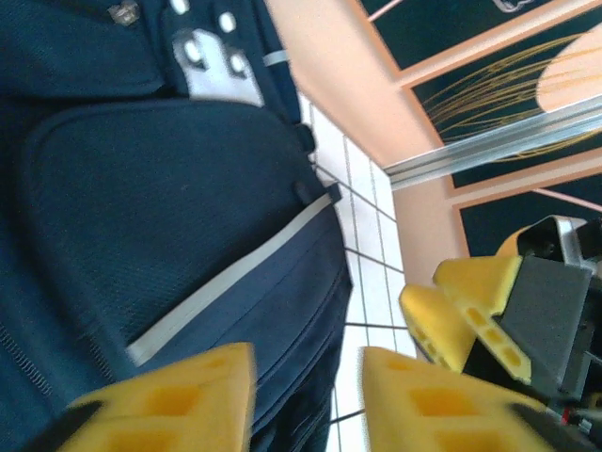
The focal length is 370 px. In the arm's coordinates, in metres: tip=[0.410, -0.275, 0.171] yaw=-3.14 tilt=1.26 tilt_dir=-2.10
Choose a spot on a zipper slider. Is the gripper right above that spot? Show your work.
Zipper slider: pixel (126, 13)
Spot straight below the gripper: (102, 383)
Error right in the image ≈ -0.032 m (measured parallel to the ground, though from here the point appears right of the landing spot)
Error up in the image ≈ 0.194 m
Image right, in the arm's axes = (cos(yaw), sin(yaw)) = (cos(-3.14), sin(-3.14)) = (-1.000, -0.002)
Image up, in the arm's axes = (-sin(yaw), cos(yaw)) = (0.002, -1.000)
Move = error right · image right + error up · image up = -0.032 · (-1.000, -0.002) + 0.194 · (0.002, -1.000) = (0.032, -0.194) m
Goal = tip + move = (0.410, -0.275) + (0.032, -0.194) = (0.442, -0.469) m
Distance to move = √(0.032² + (-0.194)²) = 0.197 m
Lined up (within 0.02 m)? 0.197 ≥ 0.02, so no
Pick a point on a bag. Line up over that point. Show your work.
Bag: pixel (170, 230)
Spot straight below the gripper: (102, 383)
Error right in the image ≈ 0.014 m
Error up in the image ≈ 0.070 m
Image right, in the arm's axes = (cos(yaw), sin(yaw)) = (cos(-3.14), sin(-3.14)) = (-1.000, -0.002)
Image up, in the arm's axes = (-sin(yaw), cos(yaw)) = (0.002, -1.000)
Move = error right · image right + error up · image up = 0.014 · (-1.000, -0.002) + 0.070 · (0.002, -1.000) = (-0.014, -0.070) m
Goal = tip + move = (0.410, -0.275) + (-0.014, -0.070) = (0.396, -0.345) m
Distance to move = √((-0.014)² + (-0.070)²) = 0.071 m
Already lined up (within 0.02 m)? 0.071 ≥ 0.02, so no
